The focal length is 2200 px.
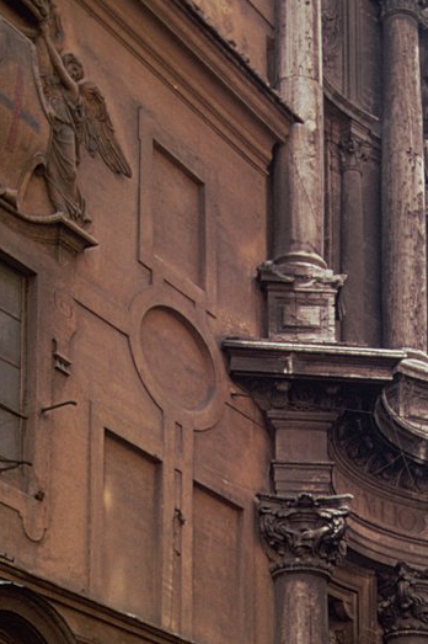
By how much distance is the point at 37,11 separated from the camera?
19.6 metres

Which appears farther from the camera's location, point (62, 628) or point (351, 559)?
point (351, 559)

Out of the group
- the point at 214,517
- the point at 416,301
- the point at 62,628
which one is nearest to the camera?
the point at 62,628

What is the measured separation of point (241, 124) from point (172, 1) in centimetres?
251

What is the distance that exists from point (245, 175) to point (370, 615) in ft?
18.1

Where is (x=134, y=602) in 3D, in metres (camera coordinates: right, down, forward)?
(-0.73, 2.57, 20.09)

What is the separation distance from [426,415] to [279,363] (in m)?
4.20

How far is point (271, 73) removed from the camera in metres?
25.6

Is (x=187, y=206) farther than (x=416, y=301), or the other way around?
(x=416, y=301)

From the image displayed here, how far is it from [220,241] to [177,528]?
3.61 m

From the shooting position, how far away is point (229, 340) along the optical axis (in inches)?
895

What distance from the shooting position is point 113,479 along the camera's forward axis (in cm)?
2016

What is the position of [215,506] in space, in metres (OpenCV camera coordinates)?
(0.02, 1.88, 22.36)

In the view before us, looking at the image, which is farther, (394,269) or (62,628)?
(394,269)

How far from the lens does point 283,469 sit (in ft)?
76.7

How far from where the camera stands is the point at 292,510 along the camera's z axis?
23.0m

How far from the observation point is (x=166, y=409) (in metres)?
21.3

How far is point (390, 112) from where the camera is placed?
28408 mm

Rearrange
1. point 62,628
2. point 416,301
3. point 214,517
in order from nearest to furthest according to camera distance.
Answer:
point 62,628 → point 214,517 → point 416,301

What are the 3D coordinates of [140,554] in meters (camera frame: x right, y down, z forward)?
(-0.68, 2.16, 20.39)

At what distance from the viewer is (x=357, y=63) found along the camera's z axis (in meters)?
28.6

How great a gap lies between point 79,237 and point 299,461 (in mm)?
4819

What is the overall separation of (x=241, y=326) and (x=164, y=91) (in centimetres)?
274
